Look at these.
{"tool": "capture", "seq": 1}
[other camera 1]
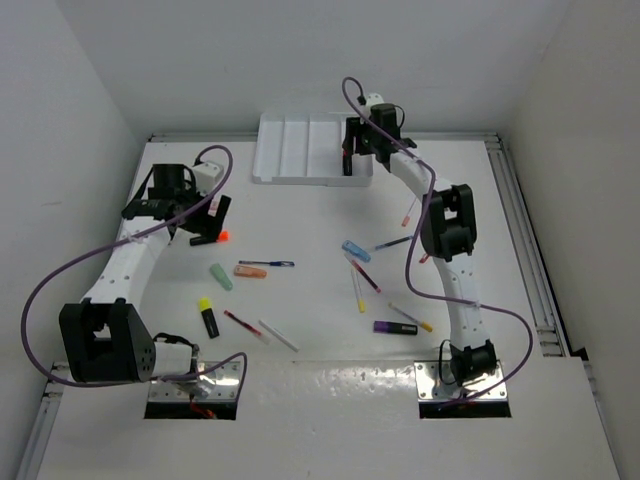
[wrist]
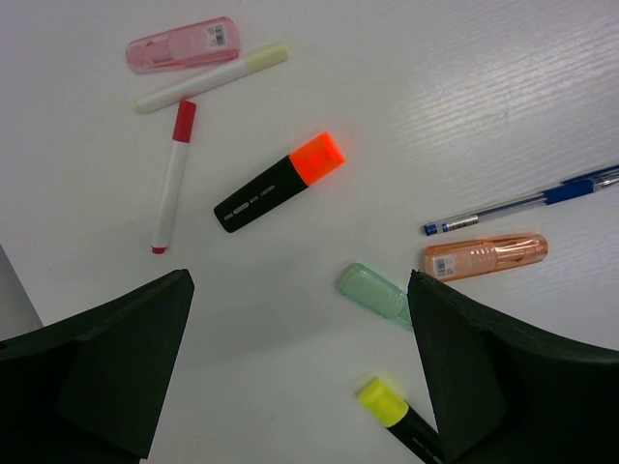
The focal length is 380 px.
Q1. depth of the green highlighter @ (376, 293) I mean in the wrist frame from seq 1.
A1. ~28.5 cm.

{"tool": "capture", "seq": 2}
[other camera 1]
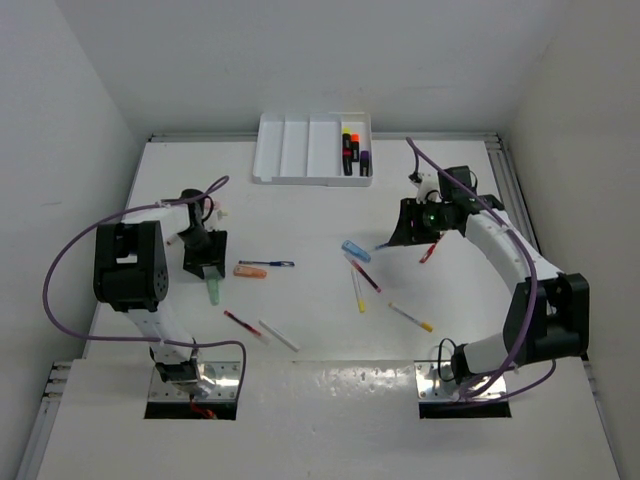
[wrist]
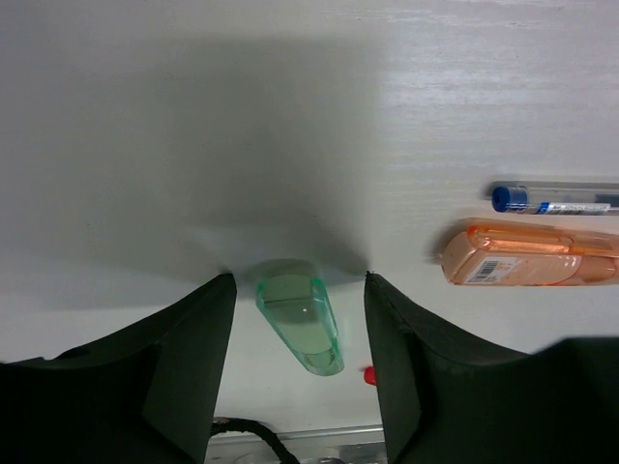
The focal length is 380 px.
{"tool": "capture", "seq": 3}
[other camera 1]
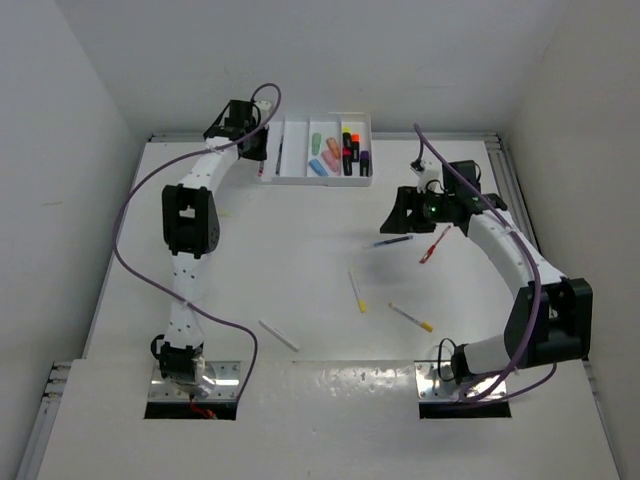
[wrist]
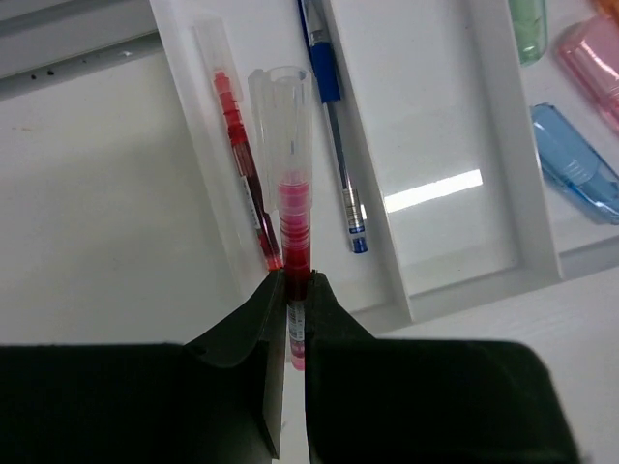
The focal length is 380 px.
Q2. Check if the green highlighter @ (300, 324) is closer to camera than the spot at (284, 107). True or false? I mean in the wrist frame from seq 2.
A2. False.

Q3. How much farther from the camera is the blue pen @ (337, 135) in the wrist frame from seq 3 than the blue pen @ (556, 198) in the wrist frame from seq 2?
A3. 9.0 cm.

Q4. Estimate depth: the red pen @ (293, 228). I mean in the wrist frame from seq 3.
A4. ~12.6 cm.

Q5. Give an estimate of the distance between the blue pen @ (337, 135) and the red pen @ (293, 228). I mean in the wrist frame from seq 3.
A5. ~9.9 cm.

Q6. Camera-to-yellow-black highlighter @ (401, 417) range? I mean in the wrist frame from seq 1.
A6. ~29.9 cm.

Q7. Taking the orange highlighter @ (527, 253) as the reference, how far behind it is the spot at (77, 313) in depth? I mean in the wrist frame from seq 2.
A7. ~2.1 cm.

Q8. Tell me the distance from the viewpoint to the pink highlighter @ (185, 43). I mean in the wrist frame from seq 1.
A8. ~26.5 cm.

